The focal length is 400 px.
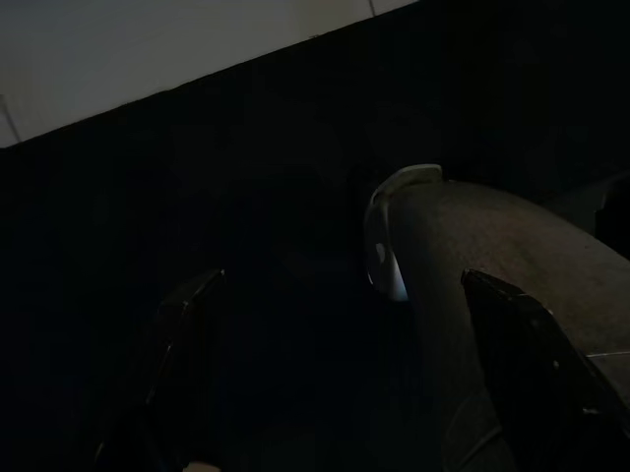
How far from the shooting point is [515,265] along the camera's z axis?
0.127 metres

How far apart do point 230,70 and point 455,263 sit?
1.730 feet

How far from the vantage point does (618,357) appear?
0.095 meters

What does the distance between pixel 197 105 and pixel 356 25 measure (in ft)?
0.861

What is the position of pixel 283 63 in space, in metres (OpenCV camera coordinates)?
(-0.046, -0.255, 0.574)

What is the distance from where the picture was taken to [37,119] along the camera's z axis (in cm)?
57.4

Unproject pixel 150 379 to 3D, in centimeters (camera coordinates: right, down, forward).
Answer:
(-2.9, 2.5, 6.8)

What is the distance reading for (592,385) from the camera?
0.215 ft

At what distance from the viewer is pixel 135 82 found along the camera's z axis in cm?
56.7

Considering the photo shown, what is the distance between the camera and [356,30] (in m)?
0.571

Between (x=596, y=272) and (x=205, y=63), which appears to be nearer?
(x=596, y=272)

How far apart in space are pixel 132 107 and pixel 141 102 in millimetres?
16

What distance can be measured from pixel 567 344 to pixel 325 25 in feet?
1.922

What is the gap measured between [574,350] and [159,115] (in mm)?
619

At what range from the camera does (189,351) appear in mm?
81

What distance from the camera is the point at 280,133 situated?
59.6 centimetres

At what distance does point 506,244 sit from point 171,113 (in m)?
0.560

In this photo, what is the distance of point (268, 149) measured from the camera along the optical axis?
1.971ft

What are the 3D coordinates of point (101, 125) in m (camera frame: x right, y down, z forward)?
(-0.320, -0.167, 0.584)
